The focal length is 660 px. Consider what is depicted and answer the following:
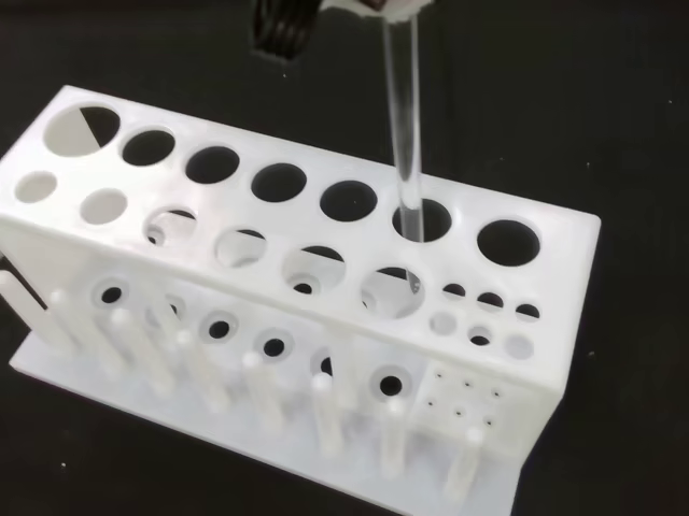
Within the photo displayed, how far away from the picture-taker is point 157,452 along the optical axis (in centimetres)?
28.4

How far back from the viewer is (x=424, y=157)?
0.370 metres

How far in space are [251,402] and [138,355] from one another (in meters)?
0.055

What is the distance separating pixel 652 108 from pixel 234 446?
0.977ft

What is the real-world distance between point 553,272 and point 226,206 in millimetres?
118

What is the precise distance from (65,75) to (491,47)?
0.271 metres

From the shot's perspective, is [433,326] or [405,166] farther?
[433,326]

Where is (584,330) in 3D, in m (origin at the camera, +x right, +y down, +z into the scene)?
(0.109, 0.033, 0.306)

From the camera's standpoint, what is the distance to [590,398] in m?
0.288

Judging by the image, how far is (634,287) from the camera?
1.042 ft

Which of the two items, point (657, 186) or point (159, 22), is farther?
point (159, 22)

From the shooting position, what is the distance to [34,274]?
0.956 feet

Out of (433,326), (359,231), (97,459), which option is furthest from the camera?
(97,459)

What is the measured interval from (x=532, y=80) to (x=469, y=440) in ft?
0.863

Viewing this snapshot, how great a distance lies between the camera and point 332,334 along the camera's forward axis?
0.738 ft

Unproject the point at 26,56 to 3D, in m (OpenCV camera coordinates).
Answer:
(-0.211, -0.134, 0.436)

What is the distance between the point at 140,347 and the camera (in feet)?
0.839

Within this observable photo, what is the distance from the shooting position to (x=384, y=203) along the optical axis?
241 millimetres

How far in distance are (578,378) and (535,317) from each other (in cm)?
9.0

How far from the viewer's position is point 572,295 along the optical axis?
0.215 meters

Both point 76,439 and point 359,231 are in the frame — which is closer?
point 359,231

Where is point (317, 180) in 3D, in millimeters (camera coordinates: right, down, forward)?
(-12, -30, 249)

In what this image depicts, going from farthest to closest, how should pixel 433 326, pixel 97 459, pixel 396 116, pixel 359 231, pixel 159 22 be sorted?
pixel 159 22 → pixel 97 459 → pixel 359 231 → pixel 433 326 → pixel 396 116
